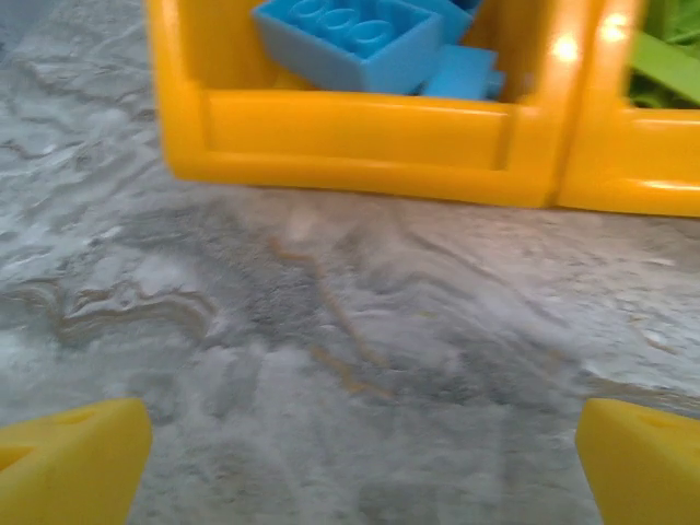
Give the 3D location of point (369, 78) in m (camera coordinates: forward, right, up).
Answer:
(0.129, 0.004, 0.056)

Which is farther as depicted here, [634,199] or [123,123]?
[123,123]

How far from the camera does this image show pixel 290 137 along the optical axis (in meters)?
0.13

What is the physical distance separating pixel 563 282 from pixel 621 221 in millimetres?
36

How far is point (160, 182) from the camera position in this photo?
17.4 centimetres

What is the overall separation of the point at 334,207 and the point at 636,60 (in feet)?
0.38

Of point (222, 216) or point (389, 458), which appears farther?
point (222, 216)

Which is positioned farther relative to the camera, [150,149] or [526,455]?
[150,149]

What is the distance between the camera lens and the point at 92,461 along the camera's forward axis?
2.99 inches

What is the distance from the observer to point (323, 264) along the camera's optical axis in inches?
5.88

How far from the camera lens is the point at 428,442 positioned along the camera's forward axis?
117mm

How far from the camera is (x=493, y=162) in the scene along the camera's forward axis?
0.401ft

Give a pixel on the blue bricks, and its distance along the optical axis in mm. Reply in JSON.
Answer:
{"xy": [350, 38], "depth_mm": 133}

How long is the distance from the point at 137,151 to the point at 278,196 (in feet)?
0.23

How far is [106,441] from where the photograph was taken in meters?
0.08

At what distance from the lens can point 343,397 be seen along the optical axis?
4.93 inches

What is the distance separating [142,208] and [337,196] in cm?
7.7

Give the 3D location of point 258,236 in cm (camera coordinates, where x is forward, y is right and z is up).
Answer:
(15.7, -3.5, 1.0)
